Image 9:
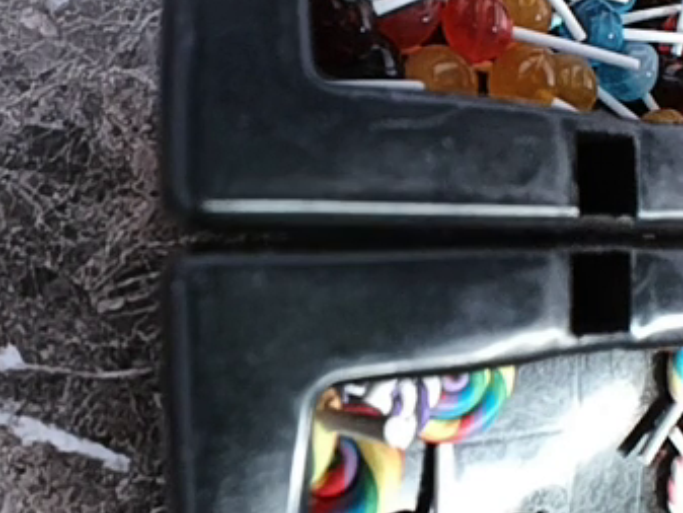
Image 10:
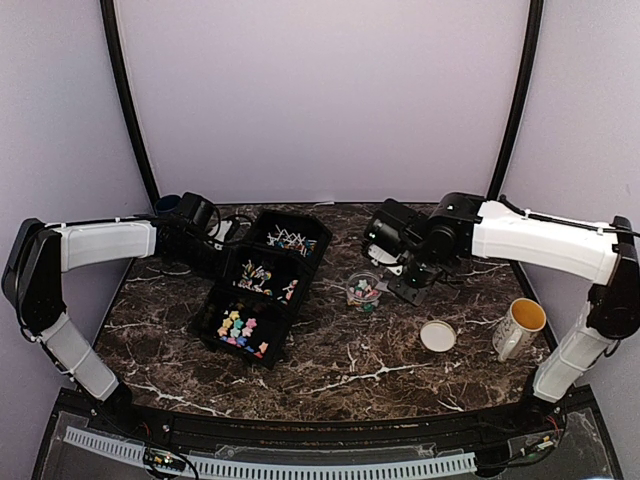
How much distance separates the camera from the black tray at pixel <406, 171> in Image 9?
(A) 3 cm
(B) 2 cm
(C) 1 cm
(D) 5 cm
D
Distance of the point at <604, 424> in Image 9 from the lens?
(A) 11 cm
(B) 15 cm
B
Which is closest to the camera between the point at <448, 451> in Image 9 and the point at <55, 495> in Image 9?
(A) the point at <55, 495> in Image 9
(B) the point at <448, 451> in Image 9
B
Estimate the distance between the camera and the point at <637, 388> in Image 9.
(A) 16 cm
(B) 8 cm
A
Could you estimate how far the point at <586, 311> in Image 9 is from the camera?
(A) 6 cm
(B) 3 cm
A
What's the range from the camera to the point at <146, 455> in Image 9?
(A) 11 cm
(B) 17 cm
B
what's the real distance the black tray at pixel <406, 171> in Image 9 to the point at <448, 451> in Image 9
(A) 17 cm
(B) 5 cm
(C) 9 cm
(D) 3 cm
C
